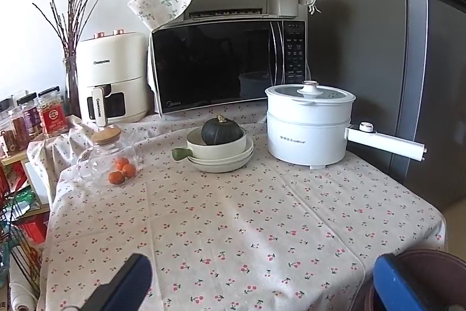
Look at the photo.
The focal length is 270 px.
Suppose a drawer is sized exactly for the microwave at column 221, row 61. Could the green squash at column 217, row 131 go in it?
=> Yes
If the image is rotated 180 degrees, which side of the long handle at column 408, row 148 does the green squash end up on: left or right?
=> Right
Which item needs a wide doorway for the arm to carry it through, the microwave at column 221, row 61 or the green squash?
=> The microwave
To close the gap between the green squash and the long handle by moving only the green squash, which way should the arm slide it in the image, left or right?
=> Right
